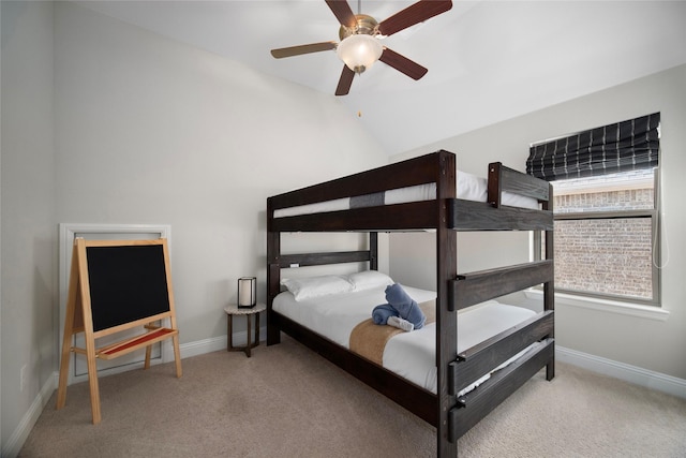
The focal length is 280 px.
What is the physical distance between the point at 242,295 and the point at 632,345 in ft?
10.9

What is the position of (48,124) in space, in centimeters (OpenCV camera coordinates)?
(-213, -75, 202)

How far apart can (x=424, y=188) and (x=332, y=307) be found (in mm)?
1360

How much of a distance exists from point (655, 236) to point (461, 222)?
2019mm

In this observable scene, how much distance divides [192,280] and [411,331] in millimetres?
2103

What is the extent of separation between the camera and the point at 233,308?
2.73m

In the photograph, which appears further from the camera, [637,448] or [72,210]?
[72,210]

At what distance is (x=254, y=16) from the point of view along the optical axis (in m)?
2.34

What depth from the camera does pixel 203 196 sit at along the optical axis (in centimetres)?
275

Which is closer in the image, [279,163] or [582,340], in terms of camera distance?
[582,340]

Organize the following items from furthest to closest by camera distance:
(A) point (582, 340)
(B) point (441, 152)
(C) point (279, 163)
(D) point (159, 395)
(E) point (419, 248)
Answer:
(E) point (419, 248) > (C) point (279, 163) > (A) point (582, 340) > (D) point (159, 395) > (B) point (441, 152)

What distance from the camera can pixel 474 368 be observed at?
144 cm

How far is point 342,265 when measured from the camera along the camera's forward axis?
12.3 ft

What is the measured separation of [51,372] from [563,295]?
4272 millimetres

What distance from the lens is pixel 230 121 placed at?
2918 mm

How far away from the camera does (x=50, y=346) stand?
6.73 ft

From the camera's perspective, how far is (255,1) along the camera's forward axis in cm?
219

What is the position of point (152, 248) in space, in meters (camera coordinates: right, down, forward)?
(-1.56, 0.16, 2.28)

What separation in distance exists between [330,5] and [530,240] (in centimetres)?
272

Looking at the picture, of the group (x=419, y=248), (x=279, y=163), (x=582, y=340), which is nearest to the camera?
(x=582, y=340)

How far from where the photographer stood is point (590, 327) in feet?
7.92

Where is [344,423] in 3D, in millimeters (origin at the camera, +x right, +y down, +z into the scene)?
(10, 1197, 1719)

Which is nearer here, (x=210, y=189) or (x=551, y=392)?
(x=551, y=392)
